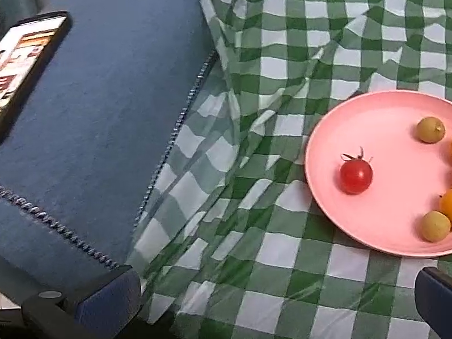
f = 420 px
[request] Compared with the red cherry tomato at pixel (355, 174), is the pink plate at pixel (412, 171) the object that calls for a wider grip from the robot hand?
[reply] yes
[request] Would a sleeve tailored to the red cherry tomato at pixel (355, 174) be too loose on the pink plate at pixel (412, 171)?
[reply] no
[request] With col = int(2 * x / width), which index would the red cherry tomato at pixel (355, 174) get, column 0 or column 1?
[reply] column 1
